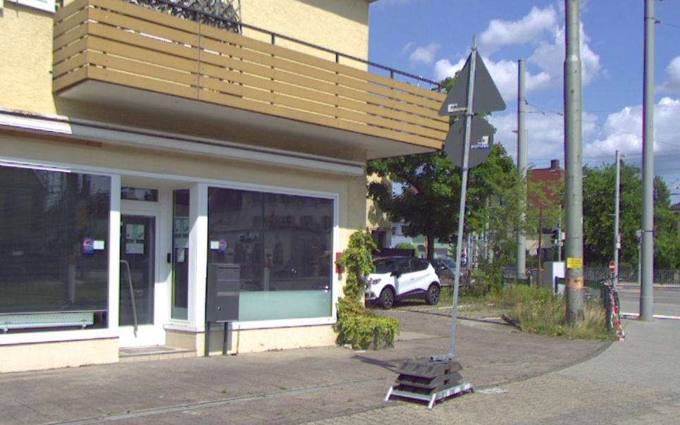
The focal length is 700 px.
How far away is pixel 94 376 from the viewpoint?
315 inches

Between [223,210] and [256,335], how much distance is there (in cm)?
200

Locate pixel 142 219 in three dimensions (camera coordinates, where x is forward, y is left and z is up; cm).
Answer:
(1042, 300, -9)

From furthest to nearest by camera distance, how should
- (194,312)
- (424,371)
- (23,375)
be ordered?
(194,312)
(23,375)
(424,371)

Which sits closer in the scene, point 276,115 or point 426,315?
point 276,115

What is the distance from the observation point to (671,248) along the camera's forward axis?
5815cm

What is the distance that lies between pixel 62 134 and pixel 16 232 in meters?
1.36

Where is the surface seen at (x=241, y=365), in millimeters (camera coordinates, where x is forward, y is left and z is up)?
(9335, 1343, -1998)

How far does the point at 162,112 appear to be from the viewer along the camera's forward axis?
9909 mm

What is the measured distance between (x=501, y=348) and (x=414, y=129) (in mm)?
4017

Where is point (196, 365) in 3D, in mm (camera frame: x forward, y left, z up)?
(9200, 1936, -1987)

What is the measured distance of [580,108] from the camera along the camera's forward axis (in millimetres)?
15289

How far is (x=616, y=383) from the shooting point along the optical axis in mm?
9028

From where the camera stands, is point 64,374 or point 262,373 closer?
point 64,374

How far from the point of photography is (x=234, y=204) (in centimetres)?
1087

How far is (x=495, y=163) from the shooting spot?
26723 mm

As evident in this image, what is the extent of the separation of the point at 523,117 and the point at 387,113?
17.4 metres

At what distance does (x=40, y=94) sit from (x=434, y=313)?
43.8 ft

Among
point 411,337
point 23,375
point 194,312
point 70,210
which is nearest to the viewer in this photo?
point 23,375

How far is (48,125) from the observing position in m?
8.39

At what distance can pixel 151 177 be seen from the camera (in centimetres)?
999

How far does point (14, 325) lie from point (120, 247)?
1.70 m

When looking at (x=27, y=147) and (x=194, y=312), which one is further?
(x=194, y=312)
